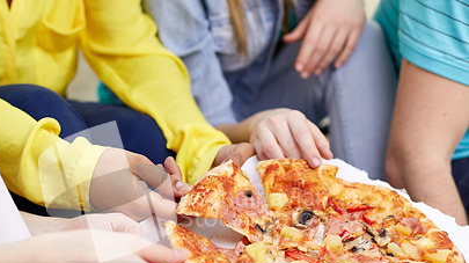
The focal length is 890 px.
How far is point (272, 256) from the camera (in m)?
1.01
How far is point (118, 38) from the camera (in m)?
1.42
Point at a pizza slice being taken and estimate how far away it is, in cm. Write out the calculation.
Location: (229, 202)
Opposite edges: (195, 184), (273, 223)
Apparent size = sqrt((273 - 195)**2 + (223 - 184)**2) = 87 px
Actual size ~ 10.5 cm
Depth = focal length * actual size / apparent size = 890 * 10.5 / 87 = 107.4 cm
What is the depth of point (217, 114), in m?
1.53
